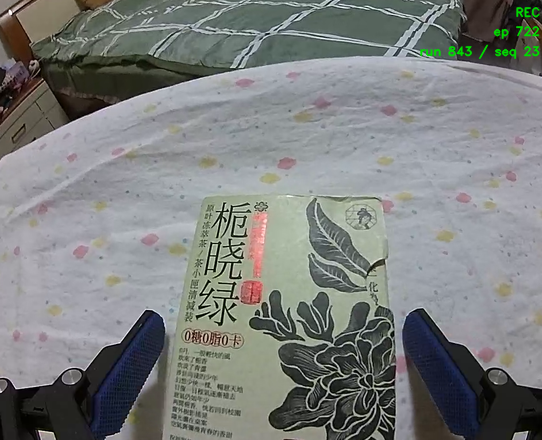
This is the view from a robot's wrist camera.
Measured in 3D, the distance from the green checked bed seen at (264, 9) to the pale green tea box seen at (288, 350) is 40.9 inches.
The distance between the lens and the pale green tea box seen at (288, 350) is 3.2 inches.
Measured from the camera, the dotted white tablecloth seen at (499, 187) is 5.3 inches away.
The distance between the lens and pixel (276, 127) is 6.5 inches.
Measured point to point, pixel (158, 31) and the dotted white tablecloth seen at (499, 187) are 42.8 inches apart.
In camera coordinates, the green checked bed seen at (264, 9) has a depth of 31.7 inches.
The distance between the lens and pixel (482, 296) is 4.2 inches.
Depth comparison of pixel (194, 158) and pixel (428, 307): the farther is pixel (194, 158).
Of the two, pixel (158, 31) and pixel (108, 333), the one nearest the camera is pixel (108, 333).
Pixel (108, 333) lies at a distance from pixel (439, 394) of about 5.5 inches.
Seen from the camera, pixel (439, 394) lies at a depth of 2.8 inches.
